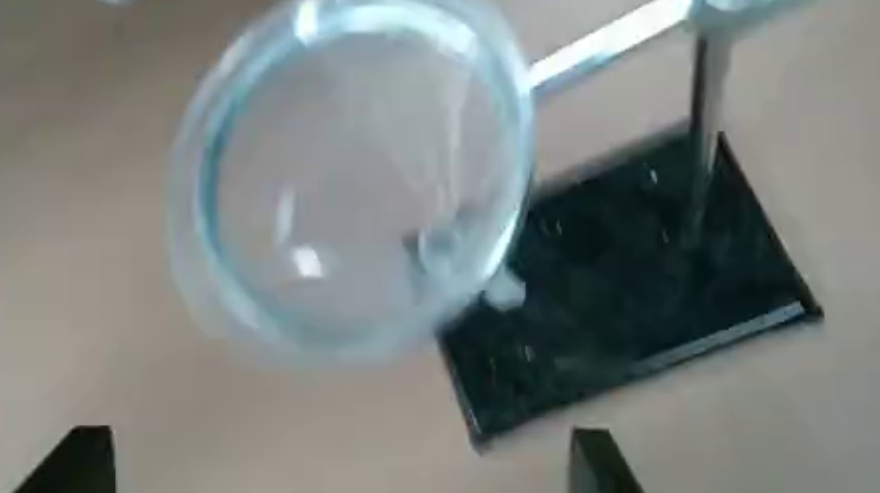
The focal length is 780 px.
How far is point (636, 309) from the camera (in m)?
0.443
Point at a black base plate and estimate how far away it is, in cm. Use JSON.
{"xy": [628, 303], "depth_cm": 44.5}
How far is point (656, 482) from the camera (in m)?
0.429
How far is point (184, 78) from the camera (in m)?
0.596
